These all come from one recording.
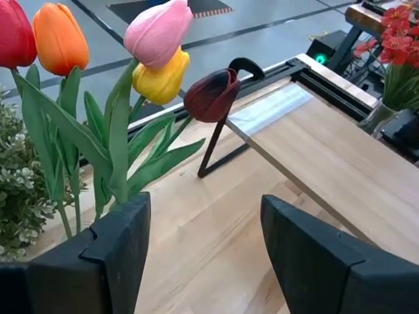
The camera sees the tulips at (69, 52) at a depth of 17.5 cm.
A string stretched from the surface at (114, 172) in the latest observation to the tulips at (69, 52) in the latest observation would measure 8.5 cm.
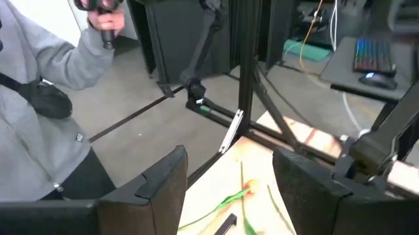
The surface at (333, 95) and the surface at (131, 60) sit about 297.1 cm from each other.
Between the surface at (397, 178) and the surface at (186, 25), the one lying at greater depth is the surface at (186, 25).
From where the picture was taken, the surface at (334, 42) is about 294.9 cm away.
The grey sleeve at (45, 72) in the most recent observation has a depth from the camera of 56.0 cm.
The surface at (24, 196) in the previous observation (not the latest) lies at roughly 24.3 cm from the camera.
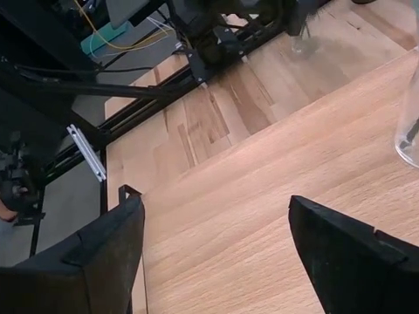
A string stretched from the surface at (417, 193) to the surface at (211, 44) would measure 49.7 cm.
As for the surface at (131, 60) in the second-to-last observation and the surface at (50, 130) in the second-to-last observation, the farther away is the surface at (131, 60) in the second-to-last observation.
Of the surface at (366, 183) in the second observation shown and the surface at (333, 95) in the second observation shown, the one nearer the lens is the surface at (366, 183) in the second observation shown.
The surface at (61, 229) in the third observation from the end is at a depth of 38.0 cm.
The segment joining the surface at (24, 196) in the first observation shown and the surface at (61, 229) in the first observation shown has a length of 15.8 cm.
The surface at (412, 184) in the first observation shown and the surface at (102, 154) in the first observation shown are 43.4 cm apart.
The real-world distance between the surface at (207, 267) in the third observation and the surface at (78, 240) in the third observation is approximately 23.3 cm.
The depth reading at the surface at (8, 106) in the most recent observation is 216.2 cm.
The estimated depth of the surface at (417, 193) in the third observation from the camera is 23.0 cm.
